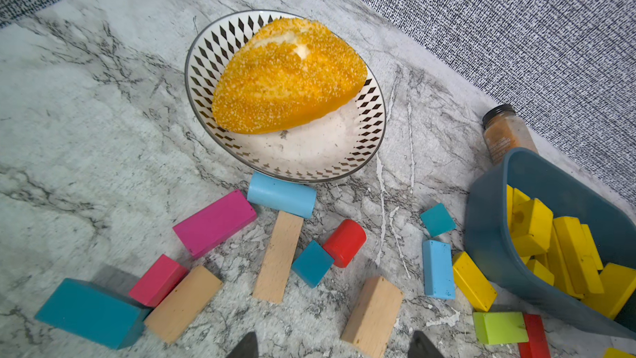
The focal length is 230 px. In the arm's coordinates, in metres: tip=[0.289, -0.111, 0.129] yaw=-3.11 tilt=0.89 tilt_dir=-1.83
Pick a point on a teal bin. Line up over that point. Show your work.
Teal bin: pixel (524, 170)
Going straight down, the gripper lands at: (283, 323)
Offset right in the image: about 0.305 m
Offset up in the image: about 0.173 m
Image right, in the arm's axes = (cos(yaw), sin(yaw)) = (cos(-3.11), sin(-3.11)) = (-1.000, -0.032)
Image up, in the arm's axes = (-sin(yaw), cos(yaw)) = (0.032, -1.000)
Move = offset right * image right + offset up * image up = 0.305 * (-1.000, -0.032) + 0.173 * (0.032, -1.000) = (-0.299, -0.183) m
Goal = tip + move = (0.289, -0.111) + (-0.299, -0.183) = (-0.010, -0.294) m
Distance to move = sqrt((-0.299)^2 + (-0.183)^2) = 0.351 m
Lined up already (within 0.02 m)? 0.351 >= 0.02, so no
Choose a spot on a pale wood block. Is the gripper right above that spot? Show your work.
Pale wood block: pixel (277, 261)
Going straight down, the gripper lands at: (283, 323)
Offset right in the image: about -0.010 m
Offset up in the image: about 0.047 m
Image right, in the arm's axes = (cos(yaw), sin(yaw)) = (cos(-3.11), sin(-3.11)) = (-1.000, -0.032)
Image up, in the arm's axes = (-sin(yaw), cos(yaw)) = (0.032, -1.000)
Move = offset right * image right + offset up * image up = -0.010 * (-1.000, -0.032) + 0.047 * (0.032, -1.000) = (0.012, -0.047) m
Goal = tip + move = (0.289, -0.111) + (0.012, -0.047) = (0.301, -0.158) m
Distance to move = sqrt(0.012^2 + (-0.047)^2) = 0.049 m
Lined up (within 0.02 m)? 0.049 >= 0.02, so no
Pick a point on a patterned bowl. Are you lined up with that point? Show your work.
Patterned bowl: pixel (319, 151)
Going straight down, the gripper lands at: (283, 323)
Offset right in the image: about 0.028 m
Offset up in the image: about 0.163 m
Image right, in the arm's axes = (cos(yaw), sin(yaw)) = (cos(-3.11), sin(-3.11)) = (-1.000, -0.032)
Image up, in the arm's axes = (-sin(yaw), cos(yaw)) = (0.032, -1.000)
Move = offset right * image right + offset up * image up = 0.028 * (-1.000, -0.032) + 0.163 * (0.032, -1.000) = (-0.023, -0.164) m
Goal = tip + move = (0.289, -0.111) + (-0.023, -0.164) = (0.266, -0.275) m
Distance to move = sqrt((-0.023)^2 + (-0.164)^2) = 0.166 m
Lined up (within 0.02 m)? 0.166 >= 0.02, so no
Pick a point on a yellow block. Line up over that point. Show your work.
Yellow block: pixel (478, 290)
Going straight down, the gripper lands at: (283, 323)
Offset right in the image: about 0.209 m
Offset up in the image: about 0.029 m
Image right, in the arm's axes = (cos(yaw), sin(yaw)) = (cos(-3.11), sin(-3.11)) = (-1.000, -0.032)
Image up, in the arm's axes = (-sin(yaw), cos(yaw)) = (0.032, -1.000)
Move = offset right * image right + offset up * image up = 0.209 * (-1.000, -0.032) + 0.029 * (0.032, -1.000) = (-0.208, -0.036) m
Goal = tip + move = (0.289, -0.111) + (-0.208, -0.036) = (0.081, -0.147) m
Distance to move = sqrt((-0.208)^2 + (-0.036)^2) = 0.211 m
Lined up already (within 0.02 m)? 0.211 >= 0.02, so no
